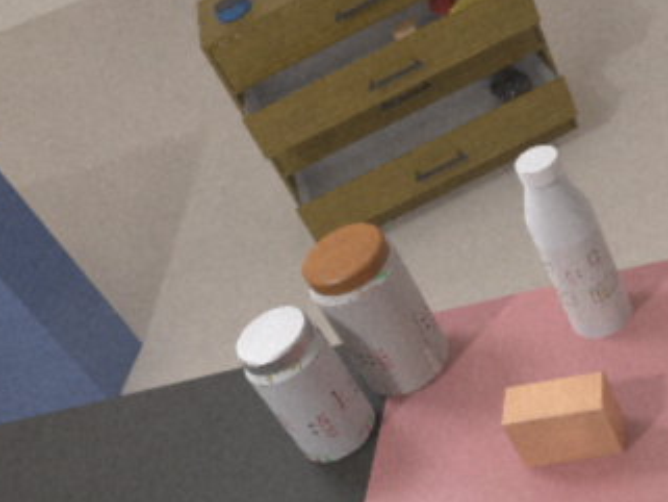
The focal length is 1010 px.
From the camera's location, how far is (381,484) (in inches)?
28.69

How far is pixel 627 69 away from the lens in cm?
264.3

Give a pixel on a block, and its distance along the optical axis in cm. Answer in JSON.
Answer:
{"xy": [564, 419], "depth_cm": 63.4}

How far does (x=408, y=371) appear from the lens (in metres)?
0.770

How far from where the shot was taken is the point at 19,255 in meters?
2.390

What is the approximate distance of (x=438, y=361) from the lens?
78.1cm

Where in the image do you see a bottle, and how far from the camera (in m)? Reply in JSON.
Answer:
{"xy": [573, 246], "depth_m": 0.687}

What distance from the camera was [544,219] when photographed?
26.85 inches

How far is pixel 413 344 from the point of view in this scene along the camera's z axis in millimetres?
761

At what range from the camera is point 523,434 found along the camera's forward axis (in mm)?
652
